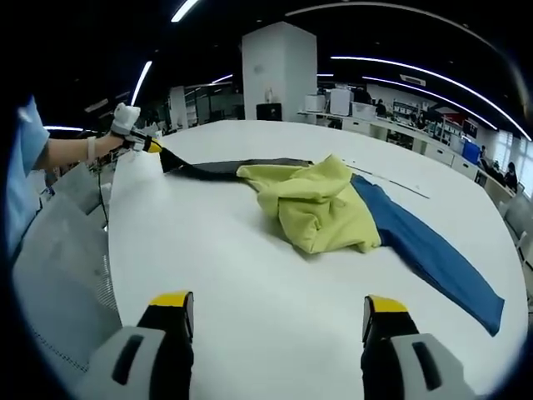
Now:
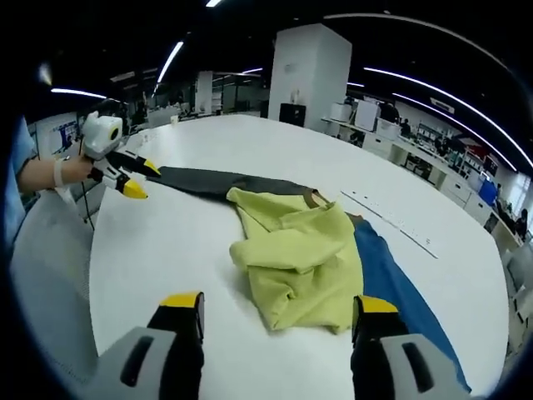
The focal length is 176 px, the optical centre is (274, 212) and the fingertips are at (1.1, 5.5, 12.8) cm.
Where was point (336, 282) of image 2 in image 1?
[349, 214]
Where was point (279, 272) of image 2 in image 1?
[304, 203]
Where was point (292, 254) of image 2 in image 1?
[310, 187]
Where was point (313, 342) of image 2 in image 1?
[346, 261]
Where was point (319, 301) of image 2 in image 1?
[338, 227]
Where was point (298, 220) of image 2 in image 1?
[304, 173]
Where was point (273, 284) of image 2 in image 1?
[301, 214]
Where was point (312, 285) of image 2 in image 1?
[330, 216]
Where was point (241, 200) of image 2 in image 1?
[251, 173]
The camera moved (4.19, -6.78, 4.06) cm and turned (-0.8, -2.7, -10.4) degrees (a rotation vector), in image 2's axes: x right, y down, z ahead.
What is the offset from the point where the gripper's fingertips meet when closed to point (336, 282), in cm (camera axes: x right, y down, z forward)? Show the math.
In image 1: (349, 214)
Lens distortion: too large to triangulate
Depth: about 19.6 cm
Right of the camera: about 7.6 cm
Down from the camera: about 8.7 cm
Offset = (right, down, depth) - fingertips = (7.6, 8.7, 19.6) - (1.1, 5.5, 12.8) = (6.5, 3.2, 6.8) cm
Between the fingers? no
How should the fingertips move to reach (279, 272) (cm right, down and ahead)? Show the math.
In image 1: (304, 203)
Lens distortion: small
Without the rotation = (304, 203) rotated by (0.8, 2.7, 10.4) degrees = (314, 207)
Parallax in y = 207 - 272 = -65 px
Pixels from centre = 207 - 212 = -5 px
Depth = (focal length * move down - pixels from centre * move ahead) / parallax = (176 * (-6.78) - (-5) * 4.06) / (-65) = (-1193.28 - (-20.3)) / (-65) = -1172.98 / (-65) = 18.0 cm
Right of the camera: about 0.5 cm
Down from the camera: about 6.3 cm
Offset = (right, down, depth) - fingertips = (0.5, 6.3, 18.0) - (1.1, 5.5, 12.8) = (-0.6, 0.8, 5.2) cm
Between the fingers? no
